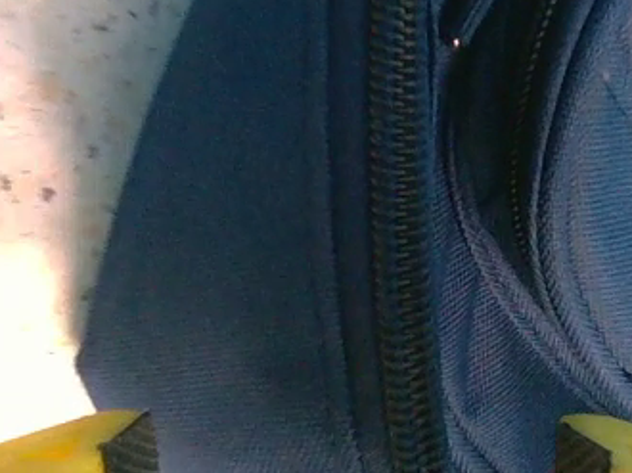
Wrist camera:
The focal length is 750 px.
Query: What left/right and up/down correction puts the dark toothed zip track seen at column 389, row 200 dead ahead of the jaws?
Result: right 0.4 centimetres; up 3.0 centimetres
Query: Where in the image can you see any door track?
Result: I can't tell, because I don't see any door track.
